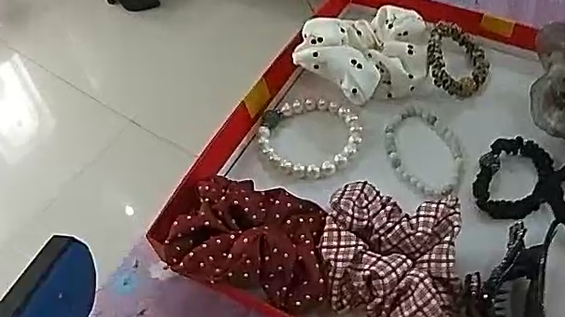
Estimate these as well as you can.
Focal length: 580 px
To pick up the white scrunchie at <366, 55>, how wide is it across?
3.5 inches

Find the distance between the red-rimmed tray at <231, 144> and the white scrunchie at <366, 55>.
4.4 inches

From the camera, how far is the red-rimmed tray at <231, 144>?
14.4 inches

